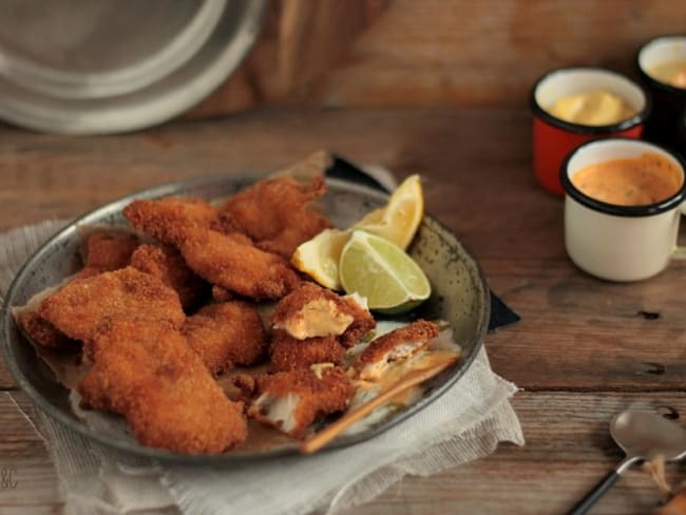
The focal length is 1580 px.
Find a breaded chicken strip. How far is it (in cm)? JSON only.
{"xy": [212, 246], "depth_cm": 84.6}
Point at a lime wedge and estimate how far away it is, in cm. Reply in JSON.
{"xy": [382, 273], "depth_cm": 84.0}
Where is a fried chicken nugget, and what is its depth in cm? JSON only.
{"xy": [160, 388], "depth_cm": 74.7}
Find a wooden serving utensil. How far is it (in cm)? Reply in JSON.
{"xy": [370, 406], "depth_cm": 75.3}
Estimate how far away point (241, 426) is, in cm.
75.0
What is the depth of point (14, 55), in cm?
106.5
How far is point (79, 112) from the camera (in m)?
1.06
